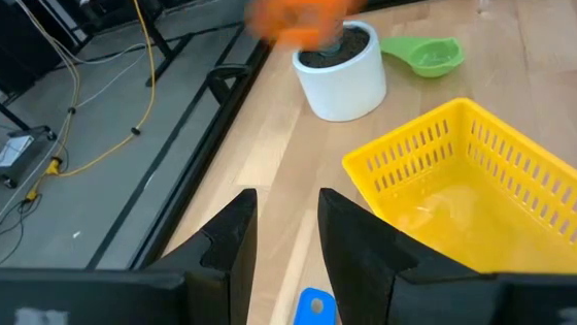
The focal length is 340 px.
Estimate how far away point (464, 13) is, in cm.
42.7
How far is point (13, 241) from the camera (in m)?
2.115
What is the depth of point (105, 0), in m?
2.489
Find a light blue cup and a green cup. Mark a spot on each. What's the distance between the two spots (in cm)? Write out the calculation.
Light blue cup: pixel (312, 307), depth ≈ 25.3 cm
Green cup: pixel (426, 55), depth ≈ 38.6 cm
Offset across the image ≈ 27.5 cm
Depth offset = 38.6 - 25.3 = 13.3 cm
Straight-line distance = √(offset across the image² + depth offset²) = √(27.5² + 13.3²) = 30.5 cm
